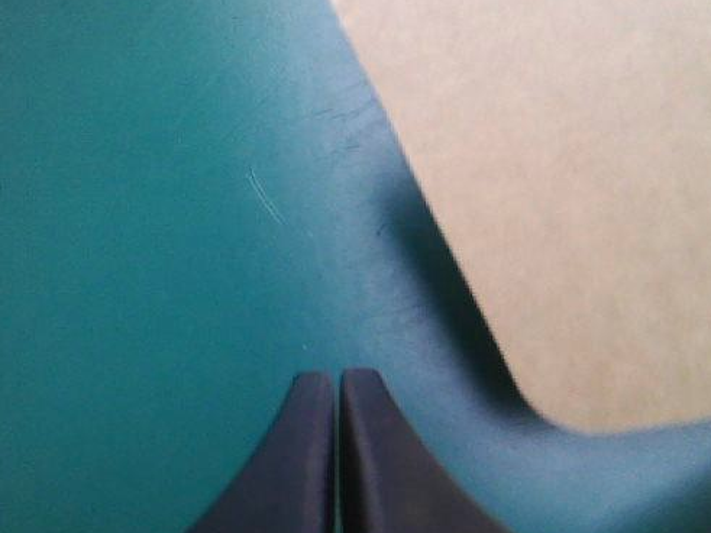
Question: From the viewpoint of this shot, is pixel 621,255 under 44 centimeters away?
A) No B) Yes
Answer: B

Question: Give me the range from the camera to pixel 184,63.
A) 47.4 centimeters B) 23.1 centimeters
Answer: B

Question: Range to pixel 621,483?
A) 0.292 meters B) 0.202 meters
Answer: B

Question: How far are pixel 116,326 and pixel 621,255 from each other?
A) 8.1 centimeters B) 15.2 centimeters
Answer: B

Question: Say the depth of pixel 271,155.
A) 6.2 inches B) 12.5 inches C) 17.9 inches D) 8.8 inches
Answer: D

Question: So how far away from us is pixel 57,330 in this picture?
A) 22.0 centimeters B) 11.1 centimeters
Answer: A

